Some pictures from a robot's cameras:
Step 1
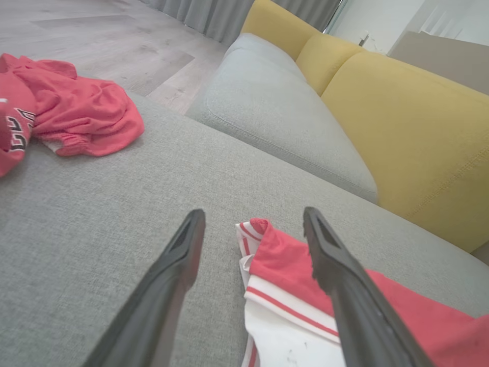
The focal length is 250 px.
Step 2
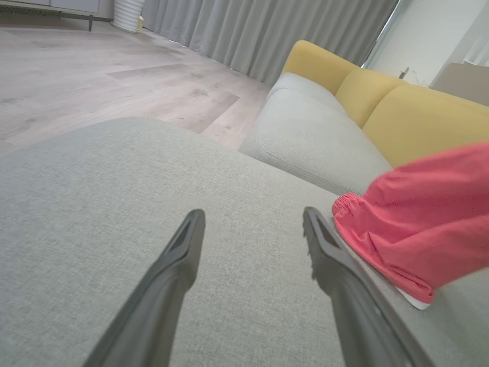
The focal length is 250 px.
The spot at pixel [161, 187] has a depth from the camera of 11.5 inches.
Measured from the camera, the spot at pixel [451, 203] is 9.9 inches away.
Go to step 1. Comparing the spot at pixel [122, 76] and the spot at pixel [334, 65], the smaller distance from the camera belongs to the spot at pixel [122, 76].
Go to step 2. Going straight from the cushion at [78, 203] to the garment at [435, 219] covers 14.6 inches.
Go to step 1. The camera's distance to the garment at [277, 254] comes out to 7.5 inches.
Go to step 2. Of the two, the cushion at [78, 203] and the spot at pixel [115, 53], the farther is the spot at pixel [115, 53].
